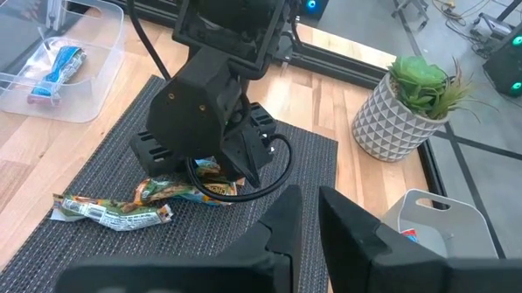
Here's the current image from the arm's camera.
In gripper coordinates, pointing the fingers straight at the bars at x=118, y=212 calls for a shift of 8.1 inches to the left and 5.1 inches down.
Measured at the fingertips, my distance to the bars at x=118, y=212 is 12.4 inches.
